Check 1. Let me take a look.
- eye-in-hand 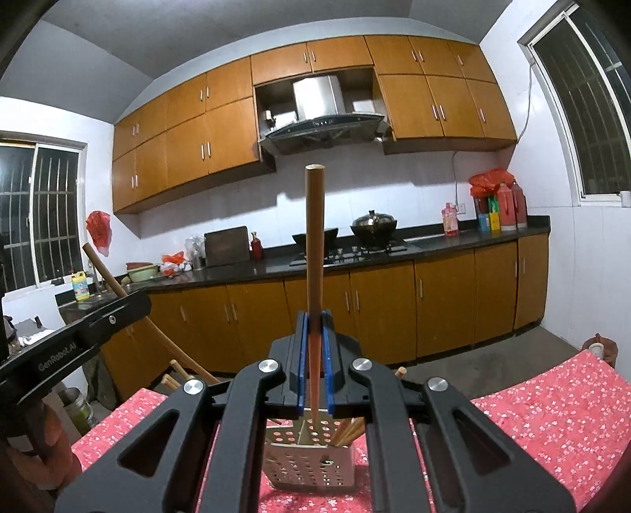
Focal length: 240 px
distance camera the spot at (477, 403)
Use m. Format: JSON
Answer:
{"result_m": 0.33}
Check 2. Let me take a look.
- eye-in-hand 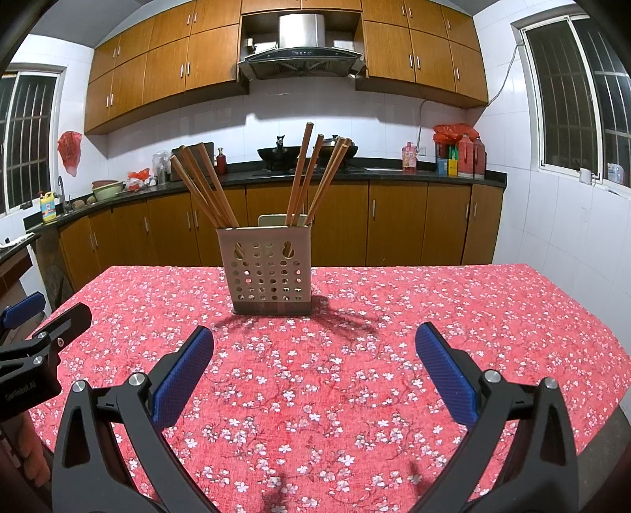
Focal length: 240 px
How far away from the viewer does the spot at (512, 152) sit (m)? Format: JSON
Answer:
{"result_m": 1.28}
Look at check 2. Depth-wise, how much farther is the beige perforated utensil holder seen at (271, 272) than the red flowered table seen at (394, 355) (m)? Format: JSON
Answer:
{"result_m": 0.07}
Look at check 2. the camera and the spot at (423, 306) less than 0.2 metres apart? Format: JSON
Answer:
{"result": false}
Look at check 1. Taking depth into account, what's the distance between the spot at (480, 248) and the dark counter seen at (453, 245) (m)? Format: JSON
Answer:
{"result_m": 0.20}
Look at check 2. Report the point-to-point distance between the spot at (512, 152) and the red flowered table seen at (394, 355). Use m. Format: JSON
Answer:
{"result_m": 1.97}
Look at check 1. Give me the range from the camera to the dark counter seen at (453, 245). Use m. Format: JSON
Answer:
{"result_m": 1.29}
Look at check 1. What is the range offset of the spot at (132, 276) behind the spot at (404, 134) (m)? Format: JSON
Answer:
{"result_m": 0.42}
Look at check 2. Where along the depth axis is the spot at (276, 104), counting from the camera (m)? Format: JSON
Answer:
{"result_m": 1.71}
